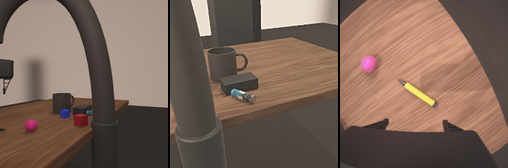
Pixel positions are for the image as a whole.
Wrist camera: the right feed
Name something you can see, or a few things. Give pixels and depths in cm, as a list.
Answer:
- marker (419,93): 25.7 cm
- ball (368,64): 22.4 cm

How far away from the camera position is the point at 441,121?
283 mm

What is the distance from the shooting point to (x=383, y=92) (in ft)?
0.886

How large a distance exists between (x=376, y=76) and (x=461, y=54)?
8.07 inches

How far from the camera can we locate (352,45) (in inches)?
9.79

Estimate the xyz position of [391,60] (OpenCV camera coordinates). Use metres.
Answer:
(-0.073, -0.054, 0.256)

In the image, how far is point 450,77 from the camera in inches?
10.33

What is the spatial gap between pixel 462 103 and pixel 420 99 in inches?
4.09

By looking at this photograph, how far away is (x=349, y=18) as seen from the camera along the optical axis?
0.771ft

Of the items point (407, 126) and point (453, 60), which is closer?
point (453, 60)

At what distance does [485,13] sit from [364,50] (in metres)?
1.133

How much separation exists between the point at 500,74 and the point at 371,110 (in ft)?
3.749

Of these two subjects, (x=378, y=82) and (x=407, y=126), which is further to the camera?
(x=407, y=126)

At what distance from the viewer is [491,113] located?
0.280 meters

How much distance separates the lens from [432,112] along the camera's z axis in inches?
10.95

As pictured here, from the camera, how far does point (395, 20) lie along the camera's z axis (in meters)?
0.239

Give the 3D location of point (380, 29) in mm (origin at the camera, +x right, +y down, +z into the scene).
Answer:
(-103, -128, 243)
